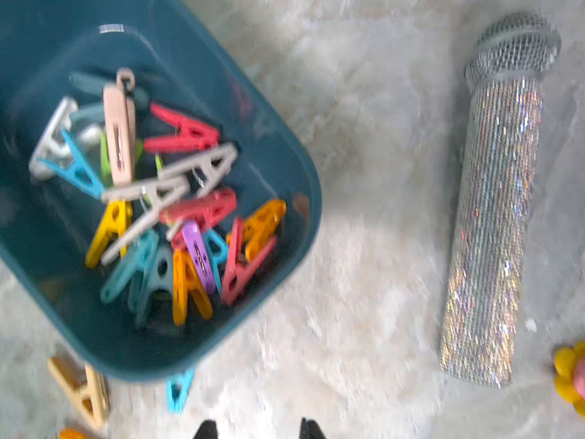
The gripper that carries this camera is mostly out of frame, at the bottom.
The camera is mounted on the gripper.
> The clothespins at 168,222 — how far ahead of the fingertips along the approach axis, in inches? Leave out the unit.
5.2
> lateral delta fingertips to the clothespins at 168,222
Use inches.
left by 2.2
> Using the camera on my hand, how far up or down is the clothespins at 168,222 from where I point, in inches?
up by 0.8
